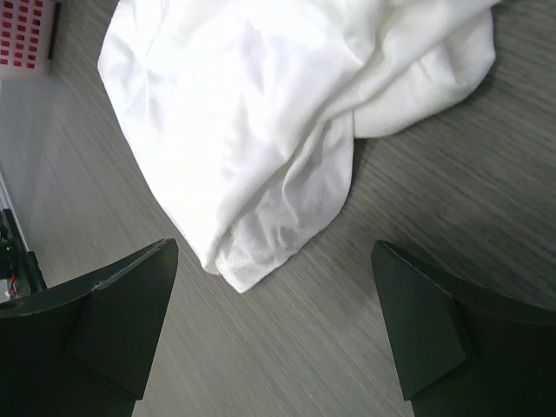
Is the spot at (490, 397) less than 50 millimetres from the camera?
No

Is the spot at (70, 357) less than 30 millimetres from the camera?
No

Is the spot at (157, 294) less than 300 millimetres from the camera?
Yes

